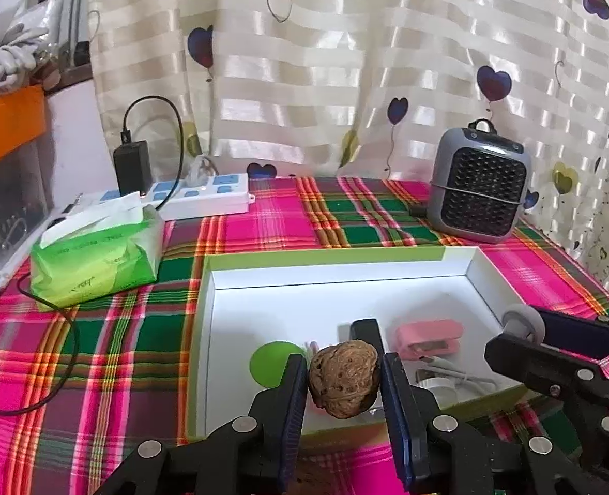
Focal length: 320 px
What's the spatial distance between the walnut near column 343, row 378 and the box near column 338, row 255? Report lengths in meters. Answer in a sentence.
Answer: The actual distance between the walnut near column 343, row 378 and the box near column 338, row 255 is close to 0.16 m.
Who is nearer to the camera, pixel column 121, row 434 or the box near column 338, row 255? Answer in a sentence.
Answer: Between pixel column 121, row 434 and the box near column 338, row 255, the one closer to the camera is pixel column 121, row 434.
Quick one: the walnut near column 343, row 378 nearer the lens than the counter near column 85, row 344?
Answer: Yes
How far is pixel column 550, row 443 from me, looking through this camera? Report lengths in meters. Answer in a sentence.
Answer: Pixel column 550, row 443 has a depth from the camera of 0.05 m.
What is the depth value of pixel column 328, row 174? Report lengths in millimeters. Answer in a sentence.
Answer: From the lens, pixel column 328, row 174 is about 501 mm away.
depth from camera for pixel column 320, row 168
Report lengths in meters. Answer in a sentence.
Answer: Pixel column 320, row 168 has a depth from the camera of 0.50 m.
